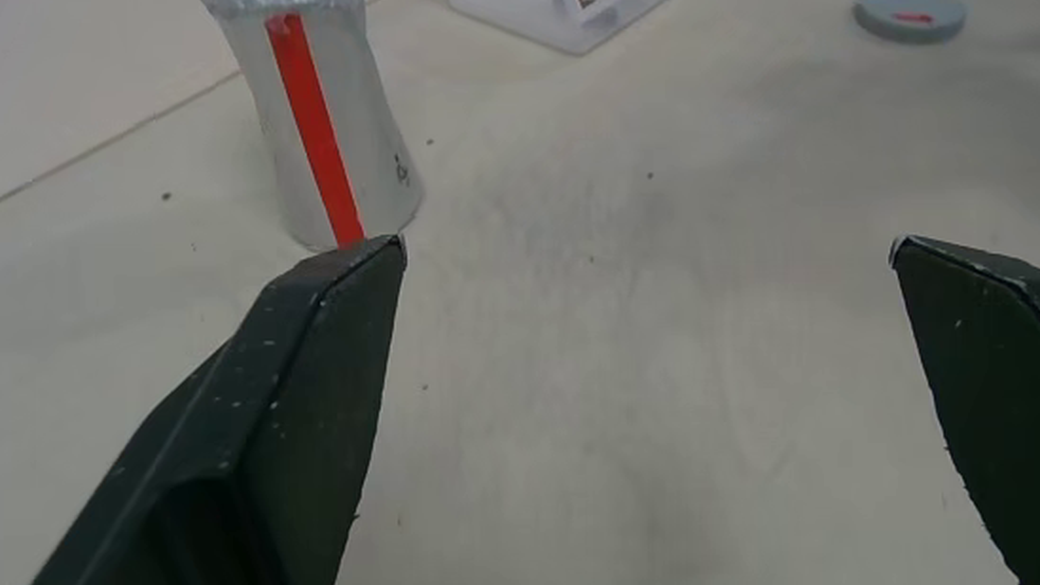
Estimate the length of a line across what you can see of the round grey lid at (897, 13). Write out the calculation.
Actual size ≈ 5.4 cm
Edge pixels: (853, 13), (967, 13)
Size in pixels = 967 − 853 = 114 px
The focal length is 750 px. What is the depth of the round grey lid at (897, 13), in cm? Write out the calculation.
Depth = focal length × actual size / size in pixels = 750 × 5.4 / 114 = 35.5 cm
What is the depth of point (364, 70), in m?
0.239
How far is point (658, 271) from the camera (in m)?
0.256
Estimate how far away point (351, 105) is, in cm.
23.7
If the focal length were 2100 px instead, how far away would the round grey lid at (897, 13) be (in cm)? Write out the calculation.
Depth = focal length × actual size / size in pixels = 2100 × 5.4 / 114 = 99.5 cm
